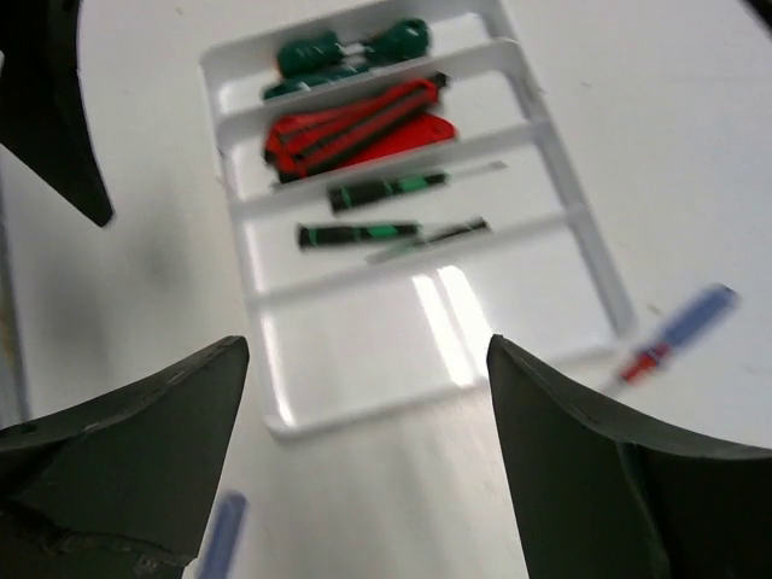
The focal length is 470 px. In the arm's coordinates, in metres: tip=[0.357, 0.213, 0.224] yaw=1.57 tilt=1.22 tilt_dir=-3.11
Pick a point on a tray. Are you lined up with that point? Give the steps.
Tray: pixel (355, 338)
Where the gripper would land if lowered vertically: (398, 411)
Error right in the picture ~ -0.034 m
Error up in the picture ~ 0.055 m
Picture right, in the arm's axes = (cos(yaw), sin(yaw)) = (cos(1.57), sin(1.57)) = (0.001, 1.000)
Picture up, in the arm's axes = (-sin(yaw), cos(yaw)) = (-1.000, 0.001)
Move = error right * picture right + error up * picture up = -0.034 * (0.001, 1.000) + 0.055 * (-1.000, 0.001) = (-0.055, -0.034) m
Goal = tip + move = (0.357, 0.213) + (-0.055, -0.034) = (0.302, 0.179) m
Length of the move = sqrt((-0.055)**2 + (-0.034)**2) = 0.065 m
Lined up (within 0.02 m)? 0.065 >= 0.02, so no
